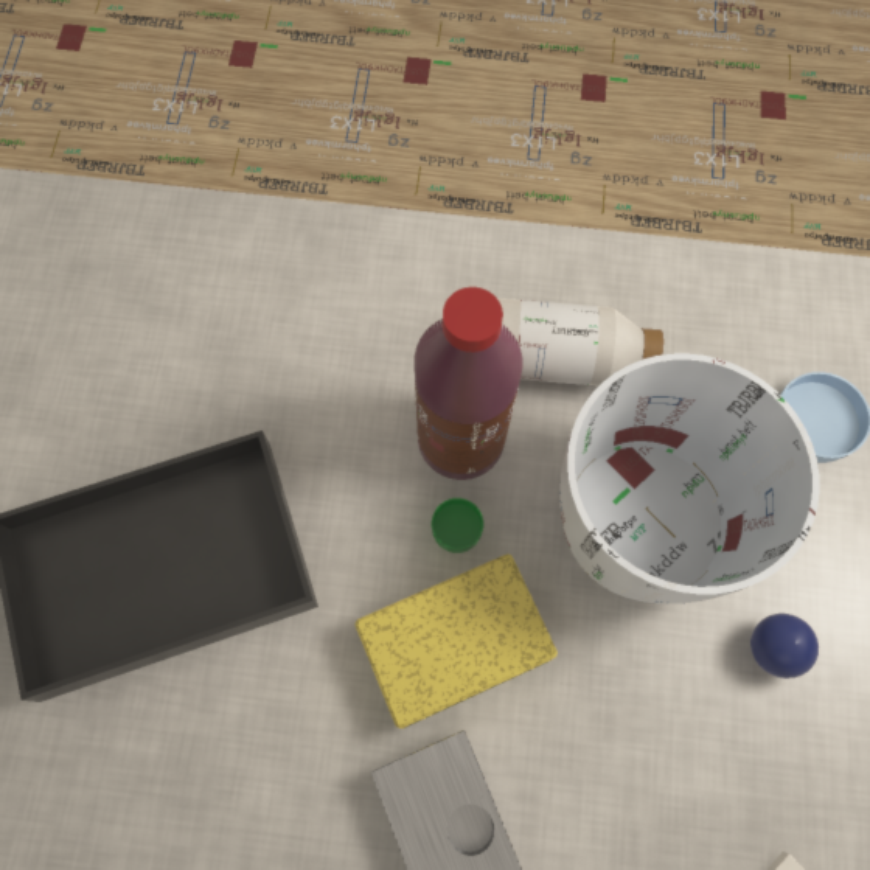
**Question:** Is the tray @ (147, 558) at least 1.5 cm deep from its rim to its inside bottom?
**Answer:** yes

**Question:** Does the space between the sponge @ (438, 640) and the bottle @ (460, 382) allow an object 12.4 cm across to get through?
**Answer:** no

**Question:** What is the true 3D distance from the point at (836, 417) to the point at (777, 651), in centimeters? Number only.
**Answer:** 18.3

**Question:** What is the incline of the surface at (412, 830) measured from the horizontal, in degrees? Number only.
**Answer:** 0

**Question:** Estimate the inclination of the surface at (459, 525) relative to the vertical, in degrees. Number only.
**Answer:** 90

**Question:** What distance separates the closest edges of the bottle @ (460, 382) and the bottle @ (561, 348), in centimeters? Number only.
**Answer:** 1.2

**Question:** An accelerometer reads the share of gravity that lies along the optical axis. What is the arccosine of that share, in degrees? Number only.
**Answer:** 19

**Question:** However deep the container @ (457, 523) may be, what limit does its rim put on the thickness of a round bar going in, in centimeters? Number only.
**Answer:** 3.3

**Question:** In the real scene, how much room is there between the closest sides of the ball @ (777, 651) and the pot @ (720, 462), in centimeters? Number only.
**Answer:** 3.5

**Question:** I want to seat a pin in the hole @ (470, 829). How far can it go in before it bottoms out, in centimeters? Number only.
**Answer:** 1.9

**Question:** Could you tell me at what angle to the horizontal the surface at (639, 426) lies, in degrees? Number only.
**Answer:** 80

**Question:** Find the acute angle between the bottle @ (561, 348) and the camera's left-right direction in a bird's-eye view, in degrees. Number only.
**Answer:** 5

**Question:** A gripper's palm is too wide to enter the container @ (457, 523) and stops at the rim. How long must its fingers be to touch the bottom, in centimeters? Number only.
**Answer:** 1.1

